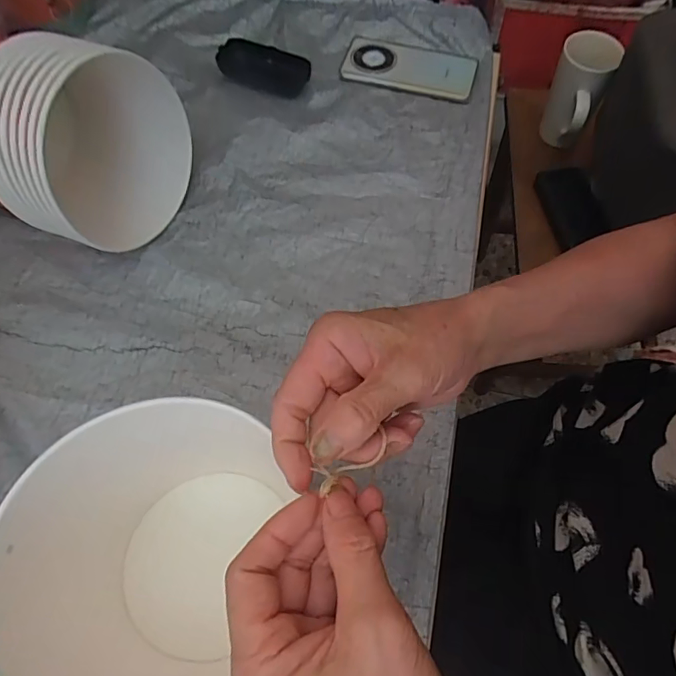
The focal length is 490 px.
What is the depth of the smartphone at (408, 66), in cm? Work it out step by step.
Opposite edges: (345, 56), (474, 81)
Physical span across the line of sight: about 16.4 cm
Span in pixels = sqrt((474 - 345)^2 + (81 - 56)^2) = 131 px
Depth = focal length * physical span / span in pixels = 490 * 16.4 / 131 = 61.3 cm
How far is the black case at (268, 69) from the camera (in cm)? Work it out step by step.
Opposite edges: (216, 52), (308, 83)
Physical span across the line of sight: about 11.7 cm
Span in pixels = sqrt((308 - 216)^2 + (83 - 52)^2) = 97 px
Depth = focal length * physical span / span in pixels = 490 * 11.7 / 97 = 59.1 cm
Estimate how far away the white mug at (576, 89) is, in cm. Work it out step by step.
Opposite edges: (602, 31), (545, 144)
Physical span across the line of sight: about 19.2 cm
Span in pixels = sqrt((602 - 545)^2 + (144 - 31)^2) = 127 px
Depth = focal length * physical span / span in pixels = 490 * 19.2 / 127 = 74.1 cm
